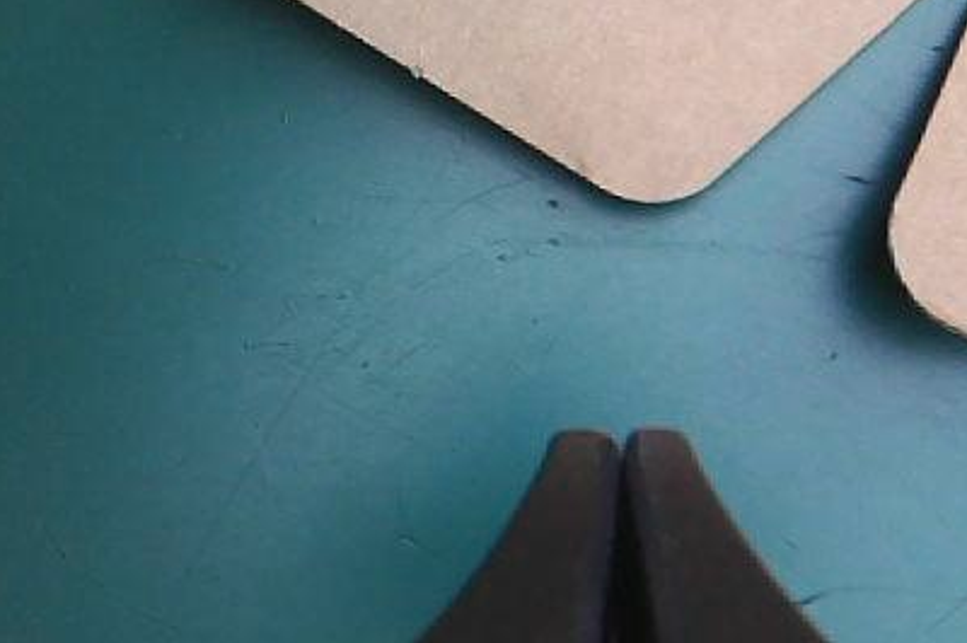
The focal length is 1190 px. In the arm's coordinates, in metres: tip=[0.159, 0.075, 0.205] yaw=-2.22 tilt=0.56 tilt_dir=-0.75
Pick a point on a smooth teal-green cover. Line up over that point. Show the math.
Smooth teal-green cover: at (223, 329)
Spot straight below the gripper: (567, 473)
Offset right in the picture ≈ -0.072 m
Offset up in the picture ≈ 0.028 m
Picture right, in the arm's axes = (cos(yaw), sin(yaw)) = (cos(-2.22), sin(-2.22)) = (-0.605, -0.797)
Picture up, in the arm's axes = (-sin(yaw), cos(yaw)) = (0.797, -0.605)
Move = offset right * picture right + offset up * picture up = -0.072 * (-0.605, -0.797) + 0.028 * (0.797, -0.605) = (0.066, 0.040) m
New position = tip + move = (0.159, 0.075) + (0.066, 0.040) = (0.225, 0.115) m
Length of the move = sqrt(0.066^2 + 0.040^2) = 0.077 m
Lined up before the move (within 0.02 m)? 0.077 >= 0.02, so no
